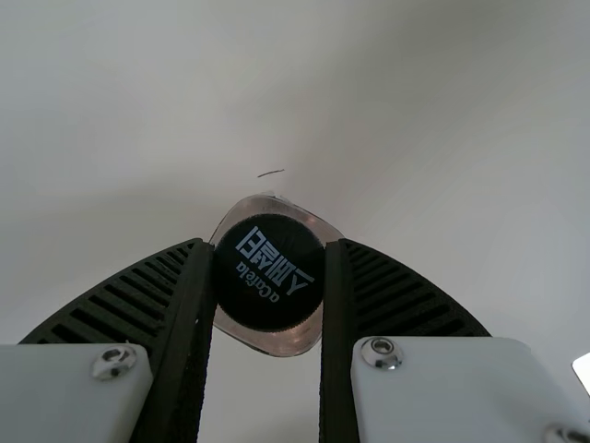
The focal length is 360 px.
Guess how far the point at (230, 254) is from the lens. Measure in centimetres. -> Somewhere near 12 centimetres.
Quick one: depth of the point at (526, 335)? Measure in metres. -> About 0.28 metres from the camera.
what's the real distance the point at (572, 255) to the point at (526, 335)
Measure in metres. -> It's about 0.08 metres.
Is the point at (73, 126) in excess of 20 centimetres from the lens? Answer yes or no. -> yes
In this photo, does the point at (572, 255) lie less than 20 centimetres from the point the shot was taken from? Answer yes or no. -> no
